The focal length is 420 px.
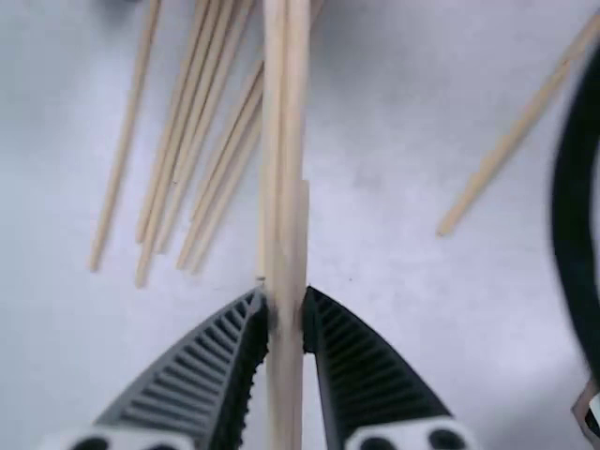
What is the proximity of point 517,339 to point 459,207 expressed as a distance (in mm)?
81

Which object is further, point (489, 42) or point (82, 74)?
point (82, 74)

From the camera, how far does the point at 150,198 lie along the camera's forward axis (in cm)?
27.5

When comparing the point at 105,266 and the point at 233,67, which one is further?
the point at 105,266

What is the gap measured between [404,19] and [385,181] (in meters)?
0.081

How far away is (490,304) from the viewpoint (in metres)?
0.234

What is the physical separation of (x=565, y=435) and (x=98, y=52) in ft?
1.161

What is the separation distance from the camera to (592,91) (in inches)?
7.70

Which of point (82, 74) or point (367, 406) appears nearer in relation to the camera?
point (367, 406)

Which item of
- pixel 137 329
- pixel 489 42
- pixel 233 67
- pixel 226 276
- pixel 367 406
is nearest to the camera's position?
pixel 367 406

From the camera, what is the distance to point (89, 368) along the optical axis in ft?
1.095

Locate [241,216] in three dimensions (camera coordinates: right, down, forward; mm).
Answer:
(-37, -6, 261)

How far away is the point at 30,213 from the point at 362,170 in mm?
242

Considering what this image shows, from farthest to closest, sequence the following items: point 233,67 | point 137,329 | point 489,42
1. point 137,329
2. point 233,67
3. point 489,42

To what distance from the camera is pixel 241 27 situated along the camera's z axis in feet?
0.755

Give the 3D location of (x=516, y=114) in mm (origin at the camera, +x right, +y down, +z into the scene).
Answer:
(105, -54, 207)

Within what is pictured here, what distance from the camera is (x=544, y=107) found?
0.203 metres

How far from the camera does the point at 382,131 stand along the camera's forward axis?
225mm

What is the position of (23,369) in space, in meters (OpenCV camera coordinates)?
(-0.233, 0.121, 0.356)

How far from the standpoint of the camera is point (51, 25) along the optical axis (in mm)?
261

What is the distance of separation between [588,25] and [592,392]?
0.188 m

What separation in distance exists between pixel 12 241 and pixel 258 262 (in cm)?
19.8

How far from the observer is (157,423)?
80 mm
